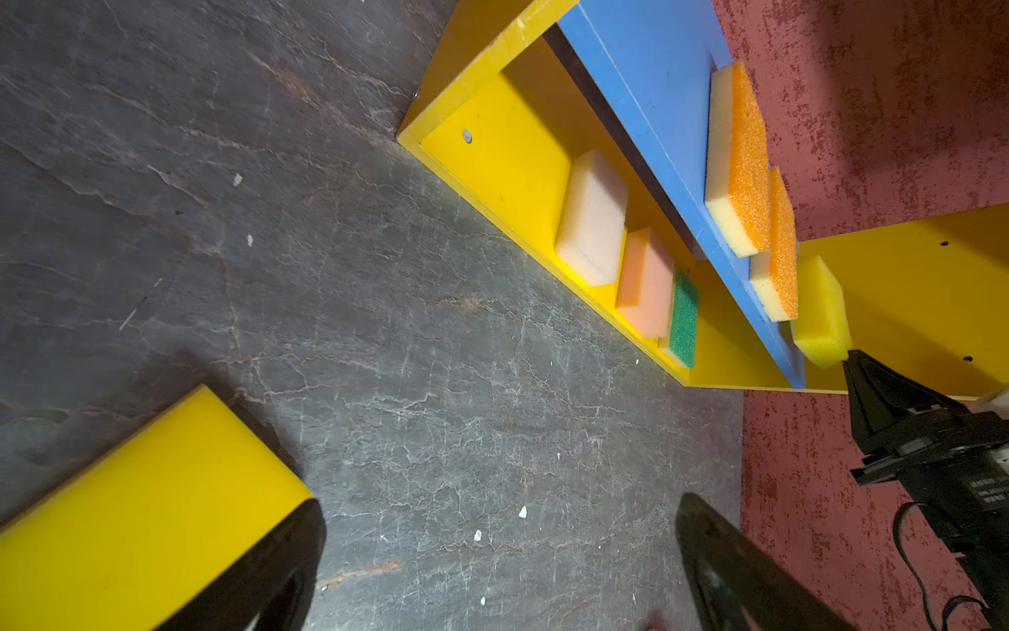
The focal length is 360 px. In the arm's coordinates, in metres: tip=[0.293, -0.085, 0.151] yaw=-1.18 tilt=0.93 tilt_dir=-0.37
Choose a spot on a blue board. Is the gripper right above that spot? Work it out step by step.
Blue board: at (649, 47)
Spot straight below the gripper: (320, 442)
Offset right in the image ≈ 0.108 m
Offset up in the image ≈ 0.200 m
Image right, in the arm's axes = (cos(yaw), sin(yaw)) = (cos(-1.18), sin(-1.18)) = (0.381, -0.925)
Image up, in the arm's axes = (-sin(yaw), cos(yaw)) = (0.925, 0.381)
Move = offset right × image right + offset up × image up = 0.108 × (0.381, -0.925) + 0.200 × (0.925, 0.381) = (0.226, -0.024) m
Target = tip + move = (0.293, -0.085) + (0.226, -0.024) = (0.519, -0.109) m
Length of the move = √(0.226² + (-0.024)²) = 0.227 m
Lined up (within 0.02 m)? 0.227 ≥ 0.02, so no
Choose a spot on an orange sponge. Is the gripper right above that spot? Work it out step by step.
Orange sponge: at (737, 191)
Spot straight below the gripper: (320, 442)
Offset right in the image ≈ 0.188 m
Offset up in the image ≈ 0.142 m
Image right, in the arm's axes = (cos(yaw), sin(yaw)) = (cos(-1.18), sin(-1.18)) = (0.381, -0.925)
Image up, in the arm's axes = (-sin(yaw), cos(yaw)) = (0.925, 0.381)
Move = offset right × image right + offset up × image up = 0.188 × (0.381, -0.925) + 0.142 × (0.925, 0.381) = (0.203, -0.120) m
Target = tip + move = (0.293, -0.085) + (0.203, -0.120) = (0.496, -0.205) m
Length of the move = √(0.203² + (-0.120)²) = 0.236 m
Lined up (within 0.02 m)? 0.236 ≥ 0.02, so no
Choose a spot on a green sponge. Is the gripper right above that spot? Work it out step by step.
Green sponge: at (678, 345)
Spot straight below the gripper: (320, 442)
Offset right in the image ≈ 0.425 m
Offset up in the image ≈ 0.067 m
Image right, in the arm's axes = (cos(yaw), sin(yaw)) = (cos(-1.18), sin(-1.18)) = (0.381, -0.925)
Image up, in the arm's axes = (-sin(yaw), cos(yaw)) = (0.925, 0.381)
Move = offset right × image right + offset up × image up = 0.425 × (0.381, -0.925) + 0.067 × (0.925, 0.381) = (0.224, -0.368) m
Target = tip + move = (0.293, -0.085) + (0.224, -0.368) = (0.517, -0.453) m
Length of the move = √(0.224² + (-0.368)²) = 0.431 m
Lined up (within 0.02 m)? 0.431 ≥ 0.02, so no
